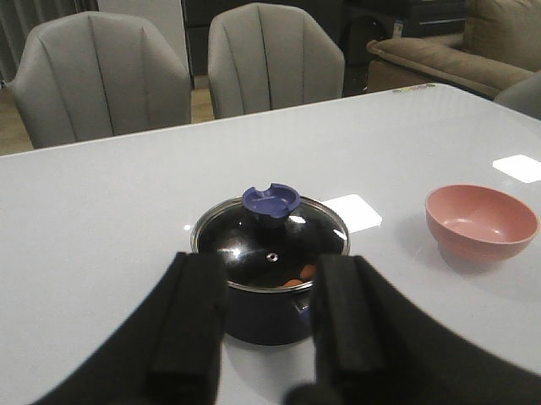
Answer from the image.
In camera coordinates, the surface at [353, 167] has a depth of 75.6 cm.
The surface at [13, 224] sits 62.9 cm from the camera.
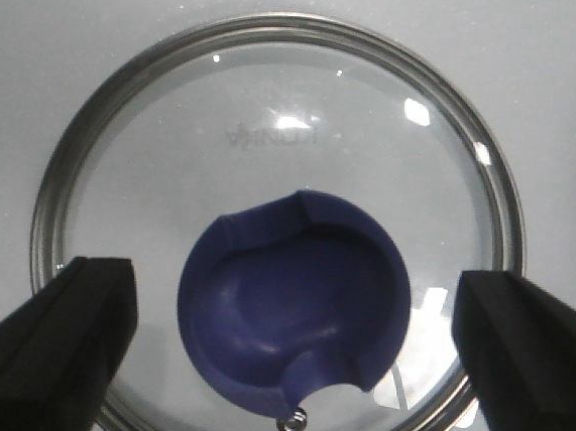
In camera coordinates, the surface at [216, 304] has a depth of 13.0 cm.
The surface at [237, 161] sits 17.7 cm from the camera.
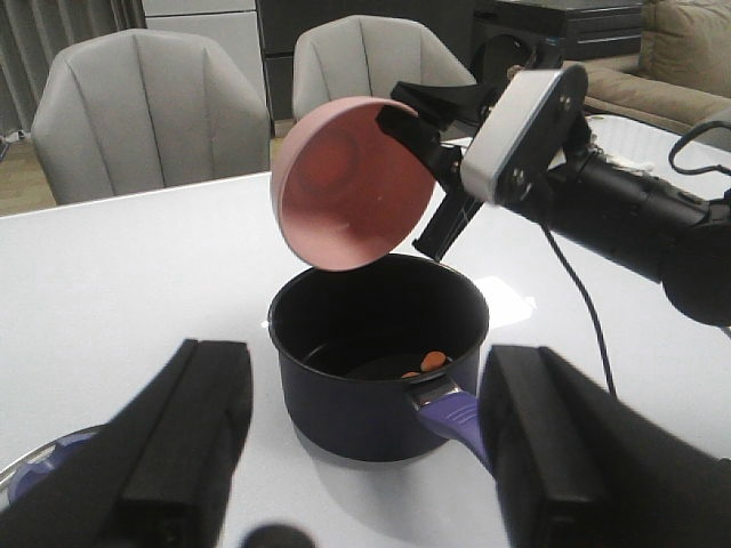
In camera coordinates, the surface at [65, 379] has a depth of 50.8 cm.
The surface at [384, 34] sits 132.5 cm from the camera.
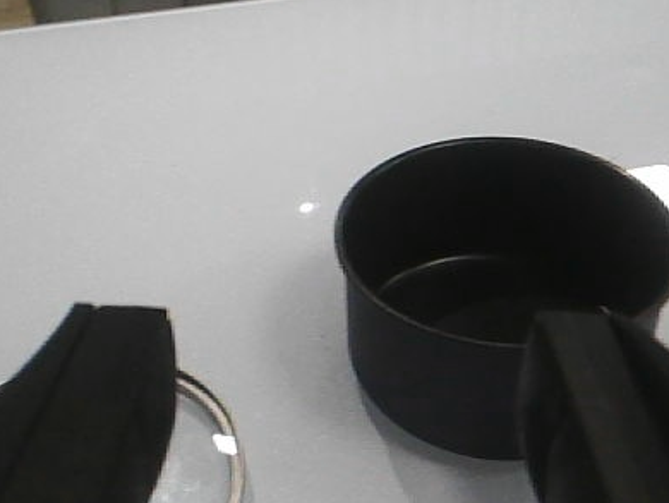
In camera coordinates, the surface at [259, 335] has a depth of 49.3 cm.
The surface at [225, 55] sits 77.7 cm from the camera.
